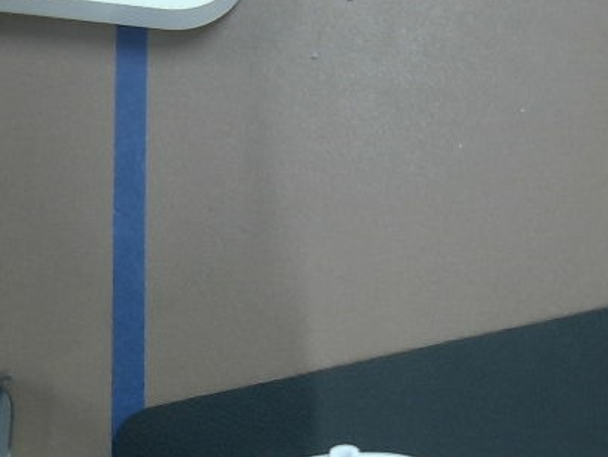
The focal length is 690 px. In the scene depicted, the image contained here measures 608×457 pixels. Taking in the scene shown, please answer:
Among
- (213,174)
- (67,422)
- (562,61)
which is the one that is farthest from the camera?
(562,61)

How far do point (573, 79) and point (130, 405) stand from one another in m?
0.20

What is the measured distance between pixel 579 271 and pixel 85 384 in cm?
17.3

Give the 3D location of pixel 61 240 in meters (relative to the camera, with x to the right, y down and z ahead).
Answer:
(-0.076, 0.004, 0.218)

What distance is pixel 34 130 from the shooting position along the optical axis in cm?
22.3

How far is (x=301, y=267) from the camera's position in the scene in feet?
0.75

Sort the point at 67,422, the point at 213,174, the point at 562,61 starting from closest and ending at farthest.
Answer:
the point at 67,422 < the point at 213,174 < the point at 562,61

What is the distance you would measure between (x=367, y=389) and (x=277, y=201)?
69mm

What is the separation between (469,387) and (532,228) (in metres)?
0.06

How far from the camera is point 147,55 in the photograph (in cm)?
23.4

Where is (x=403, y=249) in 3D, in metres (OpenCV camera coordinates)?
(0.034, 0.007, 0.237)

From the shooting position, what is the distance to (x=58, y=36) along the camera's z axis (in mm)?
230

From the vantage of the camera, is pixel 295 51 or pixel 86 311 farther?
pixel 295 51

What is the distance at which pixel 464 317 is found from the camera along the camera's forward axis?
236 mm

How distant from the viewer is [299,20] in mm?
245

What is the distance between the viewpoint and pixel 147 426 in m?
0.21

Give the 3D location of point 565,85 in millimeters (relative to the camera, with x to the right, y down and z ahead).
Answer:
(97, -53, 259)

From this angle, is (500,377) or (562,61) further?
(562,61)

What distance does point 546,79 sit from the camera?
10.16 inches

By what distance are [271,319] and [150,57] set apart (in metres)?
0.10

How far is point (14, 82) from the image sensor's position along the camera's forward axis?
0.22 m

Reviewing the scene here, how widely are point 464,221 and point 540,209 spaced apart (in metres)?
0.03
